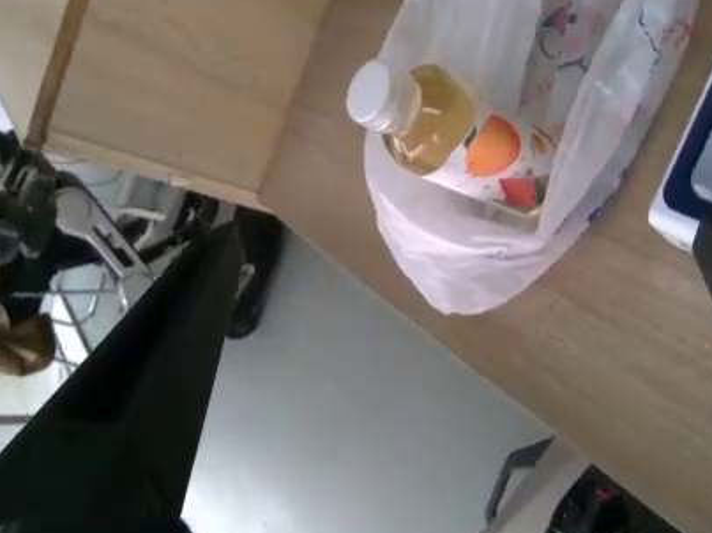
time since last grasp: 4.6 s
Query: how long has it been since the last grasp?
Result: it's been 4.6 seconds since the last grasp.
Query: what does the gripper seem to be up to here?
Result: it looks like it's packing a bottle into a plastic bag or taking it out.
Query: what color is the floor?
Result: light grey
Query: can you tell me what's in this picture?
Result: a drink with fruit on its label sits in a thin plastic bag on a wooden surface, with the floor and some clutter visible below.
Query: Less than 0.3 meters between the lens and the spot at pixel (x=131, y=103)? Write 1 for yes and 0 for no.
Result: 0
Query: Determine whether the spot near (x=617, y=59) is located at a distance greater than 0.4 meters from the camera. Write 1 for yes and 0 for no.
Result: 0
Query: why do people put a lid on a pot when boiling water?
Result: the lid traps heat so the water boils faster.
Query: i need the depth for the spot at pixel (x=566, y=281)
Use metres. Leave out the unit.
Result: 0.390
